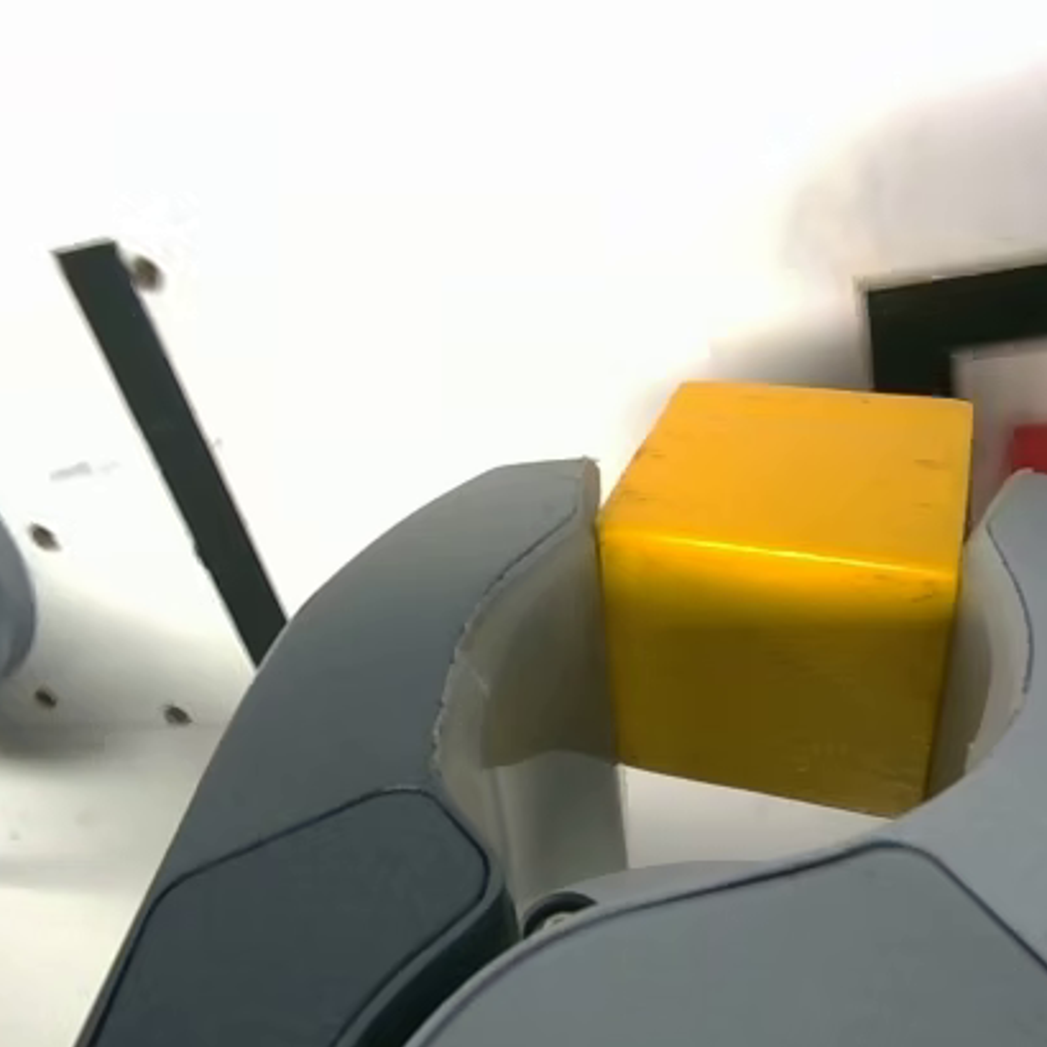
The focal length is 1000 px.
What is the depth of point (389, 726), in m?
0.081
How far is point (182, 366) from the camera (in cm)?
25.5
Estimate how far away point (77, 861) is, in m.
0.386
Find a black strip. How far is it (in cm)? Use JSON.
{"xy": [98, 274], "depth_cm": 24.7}
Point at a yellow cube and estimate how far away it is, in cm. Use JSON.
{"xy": [800, 563], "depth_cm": 10.2}
